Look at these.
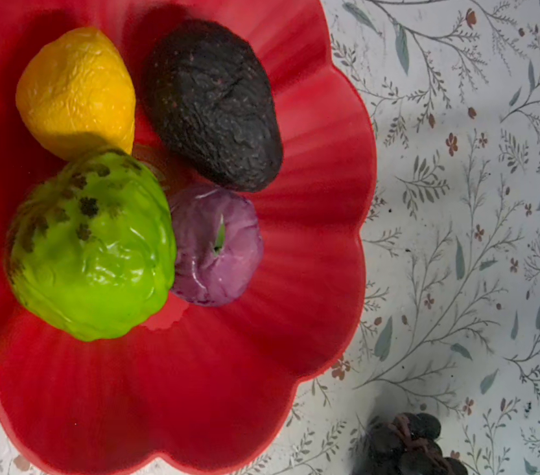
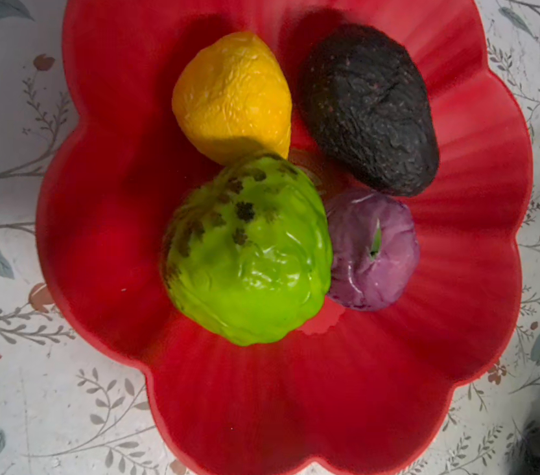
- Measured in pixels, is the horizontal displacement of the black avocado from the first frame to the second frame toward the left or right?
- right
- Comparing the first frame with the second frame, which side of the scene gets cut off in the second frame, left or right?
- right
